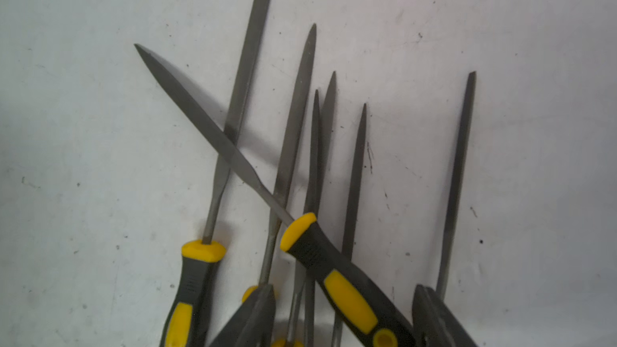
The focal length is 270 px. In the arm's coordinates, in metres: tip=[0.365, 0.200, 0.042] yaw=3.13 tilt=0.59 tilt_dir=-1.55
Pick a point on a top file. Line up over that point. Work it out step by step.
Top file: at (324, 262)
Where the gripper would land: (345, 302)
Offset right in the image ~ -0.008 m
Offset up in the image ~ 0.013 m
Image right, in the arm's axes = (cos(yaw), sin(yaw)) = (cos(3.13), sin(3.13)) = (-1.000, 0.012)
Image up, in the arm's axes = (-sin(yaw), cos(yaw)) = (-0.012, -1.000)
Move = offset right * image right + offset up * image up = -0.008 * (-1.000, 0.012) + 0.013 * (-0.012, -1.000) = (0.008, -0.013) m
New position = tip + move = (0.365, 0.200) + (0.008, -0.013) = (0.373, 0.187) m
Length of the move = sqrt(0.008**2 + (-0.013)**2) = 0.015 m
Already lined up (within 0.02 m)? 0.015 < 0.02, so yes
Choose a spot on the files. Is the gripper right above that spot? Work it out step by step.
Files: at (355, 175)
Where the gripper would land: (345, 302)
Offset right in the image ~ 0.004 m
Offset up in the image ~ 0.043 m
Image right, in the arm's axes = (cos(yaw), sin(yaw)) = (cos(3.13), sin(3.13)) = (-1.000, 0.012)
Image up, in the arm's axes = (-sin(yaw), cos(yaw)) = (-0.012, -1.000)
Move = offset right * image right + offset up * image up = 0.004 * (-1.000, 0.012) + 0.043 * (-0.012, -1.000) = (-0.005, -0.043) m
New position = tip + move = (0.365, 0.200) + (-0.005, -0.043) = (0.360, 0.157) m
Length of the move = sqrt((-0.005)**2 + (-0.043)**2) = 0.043 m
Lined up (within 0.02 m)? 0.043 >= 0.02, so no
